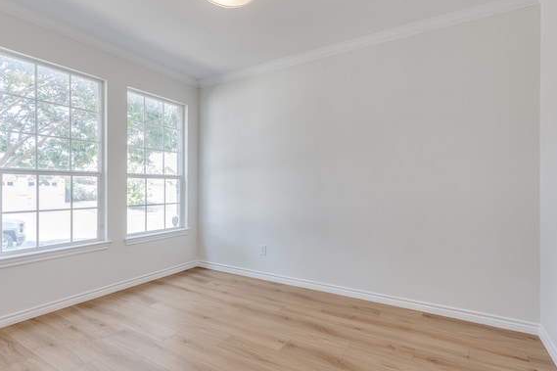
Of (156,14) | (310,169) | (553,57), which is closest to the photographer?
(553,57)

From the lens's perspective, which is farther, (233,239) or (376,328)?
(233,239)

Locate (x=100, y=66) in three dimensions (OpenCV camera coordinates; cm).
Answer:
(-194, -130, 304)

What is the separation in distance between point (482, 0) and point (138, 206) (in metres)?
4.06

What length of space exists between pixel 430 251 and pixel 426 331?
0.71 m

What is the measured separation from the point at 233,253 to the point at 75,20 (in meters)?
3.09

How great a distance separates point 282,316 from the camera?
2582 millimetres

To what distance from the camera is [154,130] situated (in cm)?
370

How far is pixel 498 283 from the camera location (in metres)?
2.41

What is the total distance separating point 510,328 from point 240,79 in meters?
3.89

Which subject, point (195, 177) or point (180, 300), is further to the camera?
point (195, 177)

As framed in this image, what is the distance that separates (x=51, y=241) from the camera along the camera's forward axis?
8.86 feet

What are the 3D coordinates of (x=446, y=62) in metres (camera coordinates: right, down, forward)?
(1.55, -1.13, 2.62)

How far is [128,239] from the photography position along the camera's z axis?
330 cm

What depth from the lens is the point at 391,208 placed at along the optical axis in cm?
286

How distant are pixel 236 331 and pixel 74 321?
144 cm

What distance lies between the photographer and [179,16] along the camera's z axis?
2598 millimetres

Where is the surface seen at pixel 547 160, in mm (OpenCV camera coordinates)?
(2011, -189, 2135)

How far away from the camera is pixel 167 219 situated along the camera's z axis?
153 inches

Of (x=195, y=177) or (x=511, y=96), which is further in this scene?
(x=195, y=177)

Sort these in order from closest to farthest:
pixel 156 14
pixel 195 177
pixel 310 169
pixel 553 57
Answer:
pixel 553 57, pixel 156 14, pixel 310 169, pixel 195 177

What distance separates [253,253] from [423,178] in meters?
2.23

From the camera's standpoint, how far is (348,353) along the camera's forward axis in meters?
2.00
